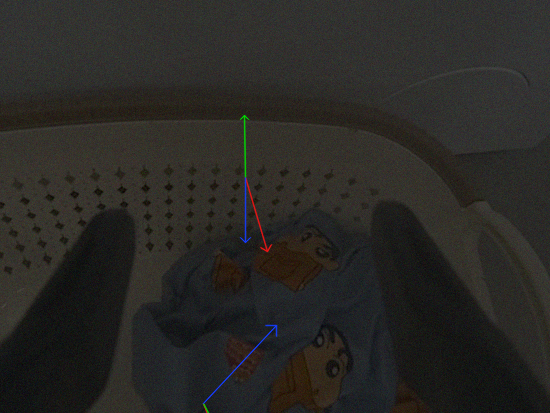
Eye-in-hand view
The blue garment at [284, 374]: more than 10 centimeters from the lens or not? yep
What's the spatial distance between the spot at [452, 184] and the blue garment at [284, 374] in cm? 12.1
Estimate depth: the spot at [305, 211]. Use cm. 35.7
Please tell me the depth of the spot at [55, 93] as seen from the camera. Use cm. 27.2
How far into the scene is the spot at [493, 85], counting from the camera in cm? 35.2
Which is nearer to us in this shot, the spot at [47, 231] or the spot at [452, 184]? spot at [452, 184]
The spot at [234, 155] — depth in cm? 31.4
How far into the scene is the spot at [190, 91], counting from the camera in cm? 29.3
